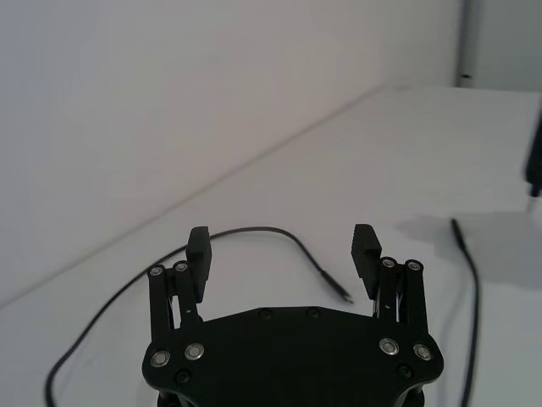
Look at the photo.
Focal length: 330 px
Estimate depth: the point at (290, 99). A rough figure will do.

Around 0.63 meters.

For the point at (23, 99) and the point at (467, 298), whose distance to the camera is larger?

Probably the point at (23, 99).

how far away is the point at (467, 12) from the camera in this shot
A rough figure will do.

Roughly 0.85 meters.

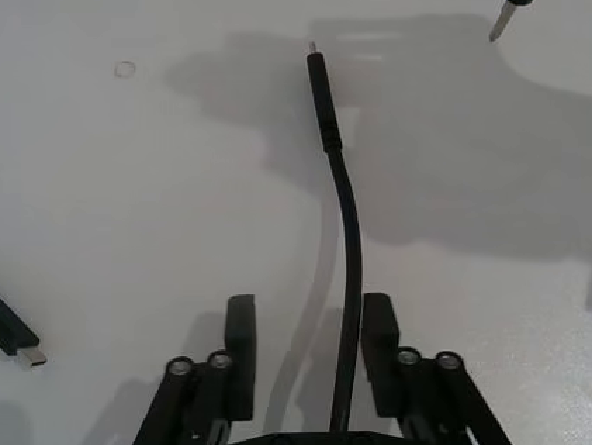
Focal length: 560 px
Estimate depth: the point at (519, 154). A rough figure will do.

Around 0.21 meters.

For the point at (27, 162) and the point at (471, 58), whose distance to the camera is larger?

Probably the point at (471, 58).

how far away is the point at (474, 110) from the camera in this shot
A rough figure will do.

Roughly 0.22 meters.

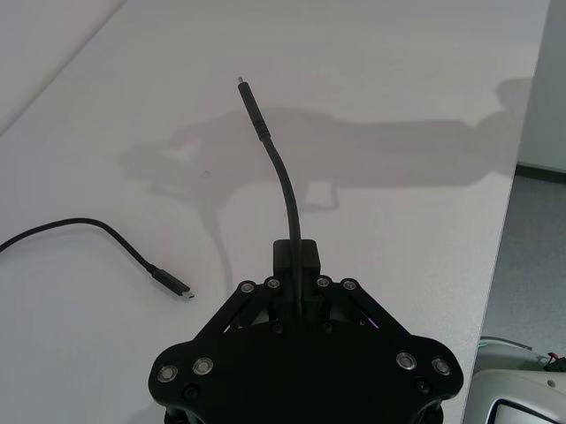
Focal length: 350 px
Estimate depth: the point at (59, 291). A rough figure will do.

Around 0.26 meters.

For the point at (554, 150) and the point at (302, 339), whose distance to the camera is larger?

Probably the point at (554, 150).

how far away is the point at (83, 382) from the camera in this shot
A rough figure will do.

Roughly 0.22 meters.

